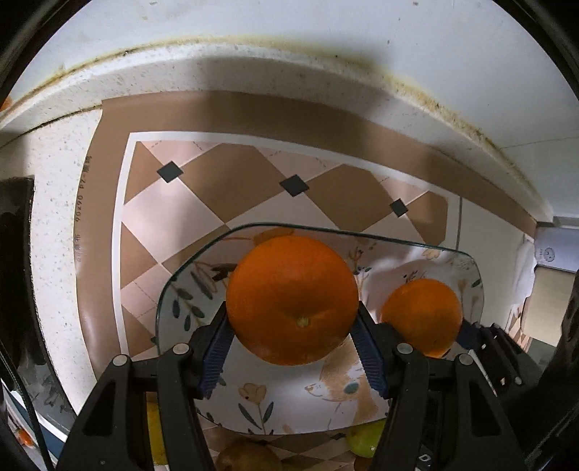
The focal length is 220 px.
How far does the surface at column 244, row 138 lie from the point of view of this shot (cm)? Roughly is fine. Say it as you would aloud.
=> thirteen centimetres
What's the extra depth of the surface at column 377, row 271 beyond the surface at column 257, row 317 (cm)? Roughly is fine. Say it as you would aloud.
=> six centimetres
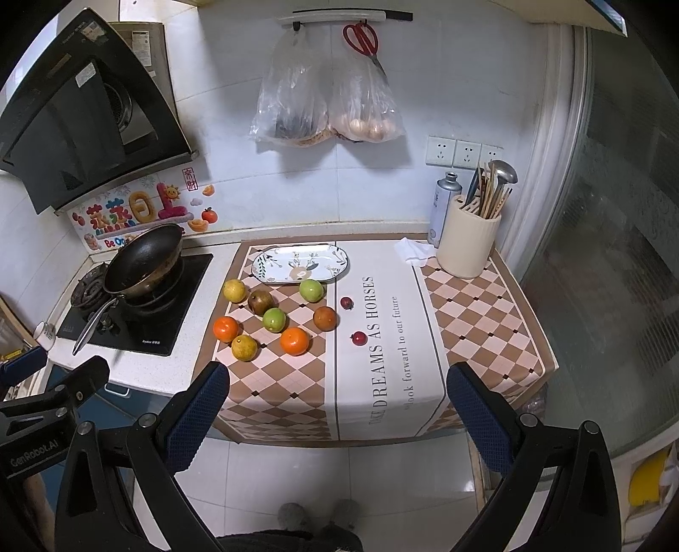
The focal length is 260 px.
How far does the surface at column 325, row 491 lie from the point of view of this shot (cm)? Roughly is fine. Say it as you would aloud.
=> ninety-one centimetres
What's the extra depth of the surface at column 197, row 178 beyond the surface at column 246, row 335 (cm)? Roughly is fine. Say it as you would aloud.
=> fourteen centimetres
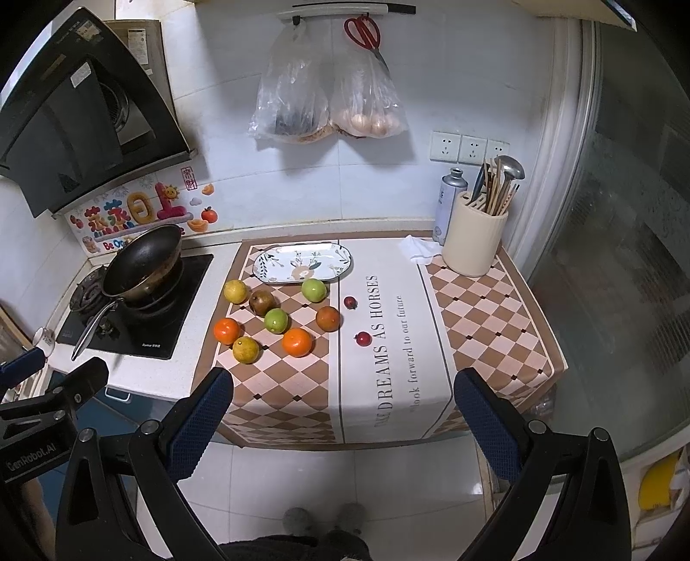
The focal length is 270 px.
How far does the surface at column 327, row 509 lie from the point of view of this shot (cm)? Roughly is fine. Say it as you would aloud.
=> eighty-seven centimetres
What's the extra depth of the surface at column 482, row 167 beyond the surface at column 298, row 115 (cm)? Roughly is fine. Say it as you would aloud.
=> eight centimetres
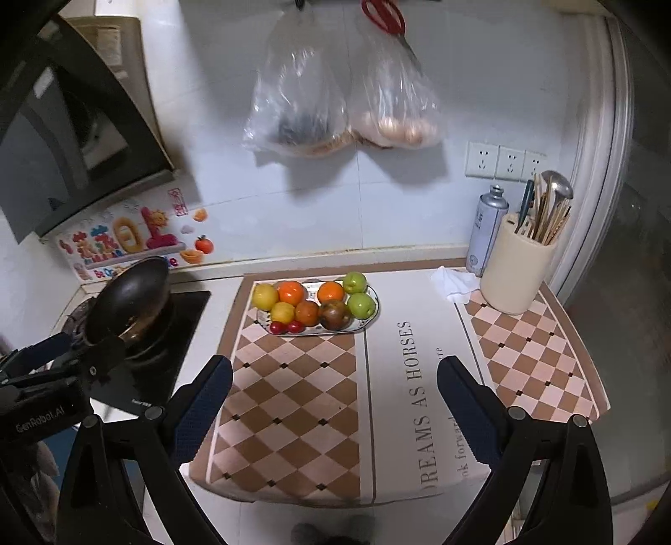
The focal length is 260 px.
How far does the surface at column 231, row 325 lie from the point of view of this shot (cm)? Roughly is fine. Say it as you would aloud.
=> fifty-nine centimetres
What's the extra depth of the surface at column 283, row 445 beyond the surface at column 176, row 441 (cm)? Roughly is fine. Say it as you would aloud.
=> thirty-two centimetres
